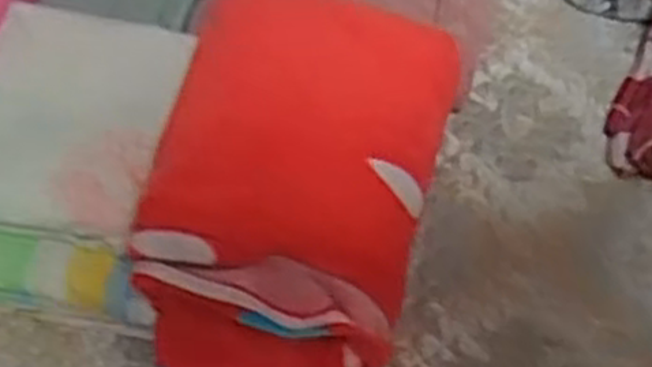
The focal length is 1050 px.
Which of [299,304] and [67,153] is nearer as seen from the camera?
[299,304]

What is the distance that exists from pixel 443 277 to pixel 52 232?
0.393 meters

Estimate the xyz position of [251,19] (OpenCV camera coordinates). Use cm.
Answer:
(-7.0, -15.6, 100.9)

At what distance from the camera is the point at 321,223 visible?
0.980 meters

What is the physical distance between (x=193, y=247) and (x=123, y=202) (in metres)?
0.114

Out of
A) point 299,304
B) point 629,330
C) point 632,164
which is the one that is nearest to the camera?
point 299,304

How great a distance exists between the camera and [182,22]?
129.6 cm

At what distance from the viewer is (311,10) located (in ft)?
3.424

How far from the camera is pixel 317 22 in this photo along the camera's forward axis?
3.406 ft

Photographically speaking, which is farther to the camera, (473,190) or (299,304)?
(473,190)

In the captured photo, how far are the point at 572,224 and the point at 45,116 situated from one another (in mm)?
560

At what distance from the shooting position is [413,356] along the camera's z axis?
1.041 meters

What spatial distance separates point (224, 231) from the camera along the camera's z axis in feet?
3.085

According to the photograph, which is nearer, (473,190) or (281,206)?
(281,206)

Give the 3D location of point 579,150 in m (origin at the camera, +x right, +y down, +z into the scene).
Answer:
(0.288, -0.037, 1.180)

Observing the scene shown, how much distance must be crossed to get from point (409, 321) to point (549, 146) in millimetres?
273

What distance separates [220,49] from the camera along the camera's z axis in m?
0.984

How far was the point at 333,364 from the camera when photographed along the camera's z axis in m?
0.981

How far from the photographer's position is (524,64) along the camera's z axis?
1.254 meters

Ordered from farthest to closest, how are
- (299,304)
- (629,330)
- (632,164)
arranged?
1. (632,164)
2. (629,330)
3. (299,304)

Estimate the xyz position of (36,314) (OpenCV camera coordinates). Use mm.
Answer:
(-287, 130, 1059)

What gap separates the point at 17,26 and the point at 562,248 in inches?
24.24

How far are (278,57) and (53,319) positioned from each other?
341mm
